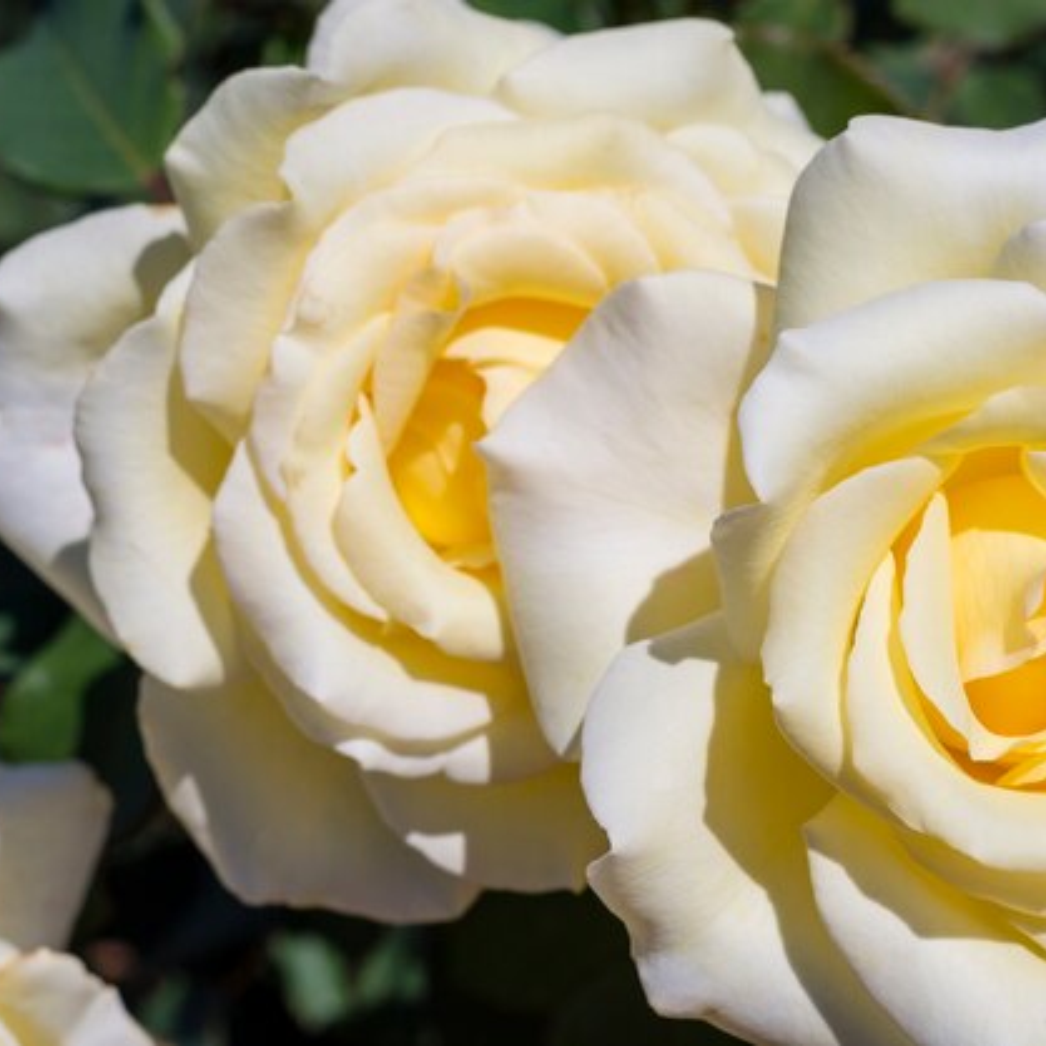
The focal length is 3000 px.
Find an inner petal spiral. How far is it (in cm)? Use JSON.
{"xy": [1022, 628], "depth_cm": 31.1}
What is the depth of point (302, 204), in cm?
33.8
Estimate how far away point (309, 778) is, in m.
0.360
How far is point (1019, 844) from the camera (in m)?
0.301
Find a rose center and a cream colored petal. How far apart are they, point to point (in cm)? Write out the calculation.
Rose center: at (470, 415), depth ≈ 34.0 cm
Cream colored petal: at (984, 196), depth ≈ 31.1 cm
Gap in the image plane ≈ 6.0 cm
Depth gap = 34.0 − 31.1 = 2.9 cm
Total distance = √(gap in the image plane² + depth gap²) = √(6.0² + 2.9²) = 6.7 cm
